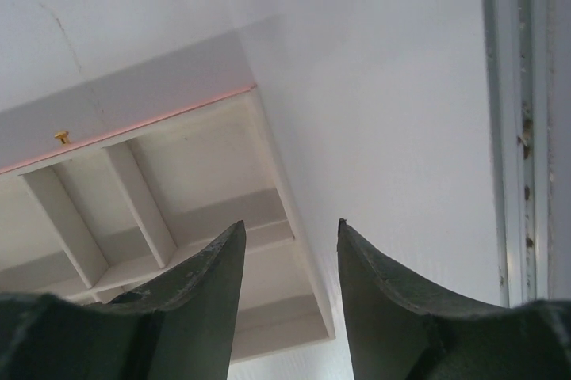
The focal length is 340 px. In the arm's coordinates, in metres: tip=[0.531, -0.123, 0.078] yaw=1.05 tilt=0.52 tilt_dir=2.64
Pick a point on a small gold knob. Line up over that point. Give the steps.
Small gold knob: pixel (63, 134)
Spot straight below the gripper: (291, 183)
Gap right in the image ~ -0.129 m
Gap up in the image ~ 0.030 m
Image right, in the arm's axes = (cos(yaw), sin(yaw)) = (cos(1.05), sin(1.05)) = (0.498, 0.867)
Image up, in the arm's axes = (-sin(yaw), cos(yaw)) = (-0.867, 0.498)
Move = gap right * image right + gap up * image up = -0.129 * (0.498, 0.867) + 0.030 * (-0.867, 0.498) = (-0.090, -0.097) m
Goal = tip + move = (0.531, -0.123) + (-0.090, -0.097) = (0.441, -0.220) m
Length of the move = sqrt((-0.090)**2 + (-0.097)**2) = 0.132 m
Lined up already (within 0.02 m)? 0.132 >= 0.02, so no
